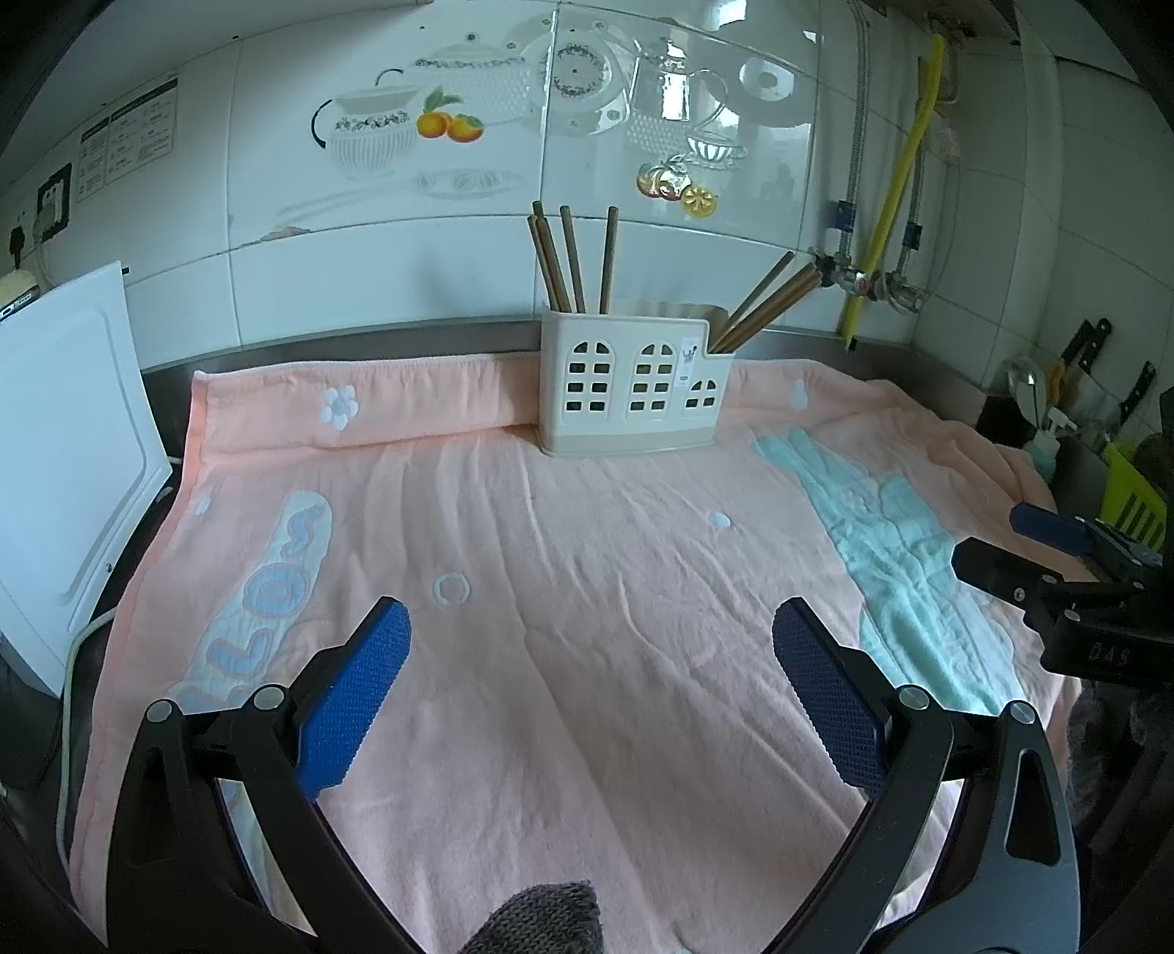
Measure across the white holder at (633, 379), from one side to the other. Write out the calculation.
Real size ~ 15.2 cm
Edges: (635, 302), (635, 453)
Apparent size = 453 - 302 = 151 px
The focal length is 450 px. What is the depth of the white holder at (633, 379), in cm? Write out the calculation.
Depth = focal length * real size / apparent size = 450 * 15.2 / 151 = 45.3 cm
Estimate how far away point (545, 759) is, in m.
0.20
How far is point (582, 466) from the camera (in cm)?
43.1
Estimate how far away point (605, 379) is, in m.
0.41
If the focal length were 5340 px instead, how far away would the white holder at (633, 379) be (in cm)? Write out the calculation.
Depth = focal length * real size / apparent size = 5340 * 15.2 / 151 = 537.5 cm
